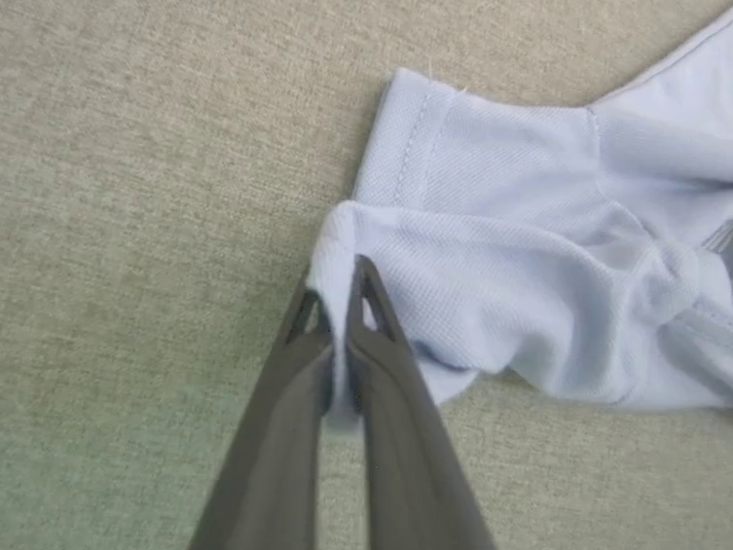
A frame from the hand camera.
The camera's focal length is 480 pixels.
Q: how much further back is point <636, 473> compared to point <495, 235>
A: 49 millimetres
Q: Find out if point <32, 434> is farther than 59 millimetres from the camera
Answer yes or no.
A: yes
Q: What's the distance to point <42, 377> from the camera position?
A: 100 millimetres
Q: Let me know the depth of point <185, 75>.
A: 114 millimetres
